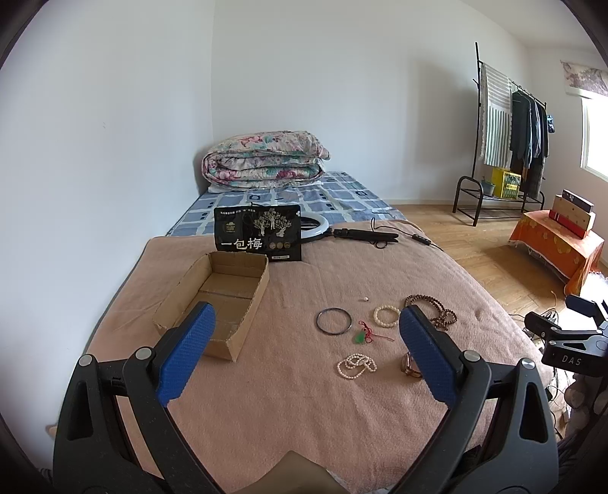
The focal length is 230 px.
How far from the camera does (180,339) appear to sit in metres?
0.080

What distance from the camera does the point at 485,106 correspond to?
1.305m

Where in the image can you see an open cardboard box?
[213, 300]

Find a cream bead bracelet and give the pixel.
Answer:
(387, 314)

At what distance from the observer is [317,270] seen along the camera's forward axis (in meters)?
0.601

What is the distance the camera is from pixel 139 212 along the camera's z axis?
2.097ft

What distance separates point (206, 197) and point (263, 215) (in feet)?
2.667

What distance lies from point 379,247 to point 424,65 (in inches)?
77.53

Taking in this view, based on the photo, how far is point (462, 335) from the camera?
0.369 meters

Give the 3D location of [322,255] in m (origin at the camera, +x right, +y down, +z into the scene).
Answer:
(0.050, 0.046, 0.662)

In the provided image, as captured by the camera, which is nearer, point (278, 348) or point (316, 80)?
point (278, 348)

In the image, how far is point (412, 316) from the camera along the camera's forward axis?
0.320 feet

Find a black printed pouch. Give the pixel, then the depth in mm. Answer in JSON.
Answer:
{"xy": [257, 234], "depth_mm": 617}

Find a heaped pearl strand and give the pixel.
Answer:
(356, 365)

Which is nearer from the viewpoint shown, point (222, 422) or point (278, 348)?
point (222, 422)

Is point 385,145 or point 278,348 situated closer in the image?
point 278,348

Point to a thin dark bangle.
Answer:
(334, 321)

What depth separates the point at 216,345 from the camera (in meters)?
0.320

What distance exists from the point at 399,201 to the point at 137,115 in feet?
6.929

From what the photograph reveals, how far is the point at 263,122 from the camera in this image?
63.62 inches

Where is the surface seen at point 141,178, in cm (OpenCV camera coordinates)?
(-56.2, -21.3, 64.6)

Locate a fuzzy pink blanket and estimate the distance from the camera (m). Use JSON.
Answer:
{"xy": [304, 399], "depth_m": 0.293}
